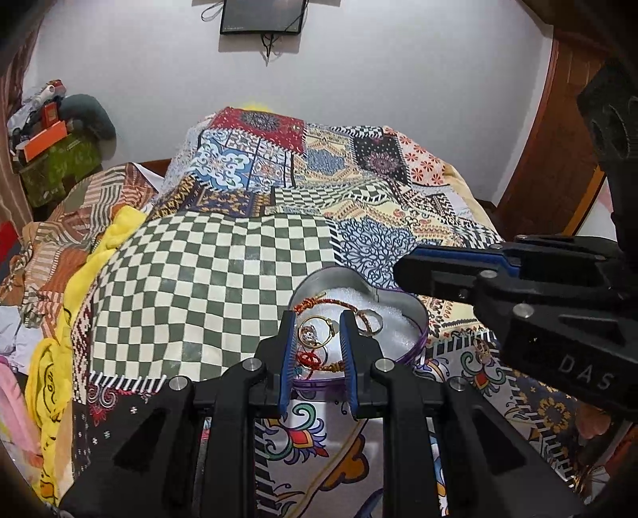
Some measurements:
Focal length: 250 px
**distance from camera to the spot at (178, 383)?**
6.3 cm

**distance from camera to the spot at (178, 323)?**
15.5 cm

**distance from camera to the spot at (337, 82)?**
109.0 cm

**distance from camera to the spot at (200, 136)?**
42.9 cm

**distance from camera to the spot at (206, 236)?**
22.4 cm

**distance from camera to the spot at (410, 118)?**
129.3 cm

